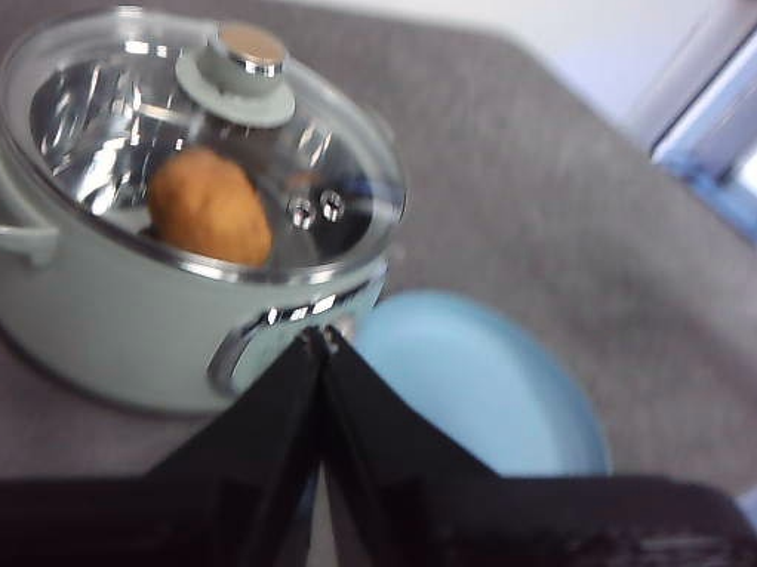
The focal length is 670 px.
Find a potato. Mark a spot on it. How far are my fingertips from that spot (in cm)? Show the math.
Where the fingertips would meet: at (318, 348), depth ≈ 13.3 cm
Potato: at (211, 207), depth ≈ 39.1 cm
Ahead = object depth - fingertip depth = 39.1 - 13.3 = 25.8 cm
Right of the fingertips ≈ -6.3 cm
Down from the fingertips ≈ -3.0 cm
Total distance = sqrt(ahead^2 + right^2 + down^2) = sqrt(25.8^2 + (-6.3)^2 + (-3.0)^2) = 26.7 cm
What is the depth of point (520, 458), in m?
0.468
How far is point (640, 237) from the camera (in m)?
0.810
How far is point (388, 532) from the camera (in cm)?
7.0
